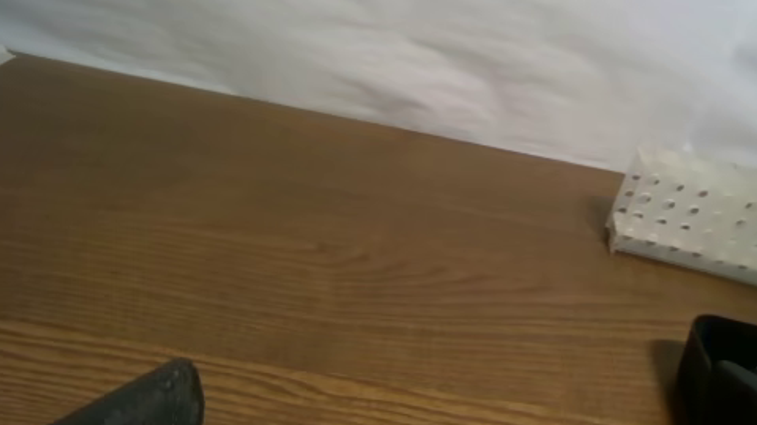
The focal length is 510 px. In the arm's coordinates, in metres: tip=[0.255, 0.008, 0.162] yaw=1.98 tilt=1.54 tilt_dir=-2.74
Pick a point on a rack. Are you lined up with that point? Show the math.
Rack: at (724, 218)
Spot straight below the gripper: below the image
Offset right in the image ≈ 0.255 m
Offset up in the image ≈ 0.348 m
Image right, in the arm's axes = (cos(yaw), sin(yaw)) = (cos(1.98), sin(1.98)) = (-0.398, 0.917)
Image up, in the arm's axes = (-sin(yaw), cos(yaw)) = (-0.917, -0.398)
Move = offset right × image right + offset up × image up = 0.255 × (-0.398, 0.917) + 0.348 × (-0.917, -0.398) = (-0.421, 0.095) m
Target = tip + move = (0.255, 0.008) + (-0.421, 0.095) = (-0.166, 0.103) m
Length of the move = √((-0.421)² + 0.095²) = 0.432 m
Lined up (within 0.02 m)? 0.432 ≥ 0.02, so no
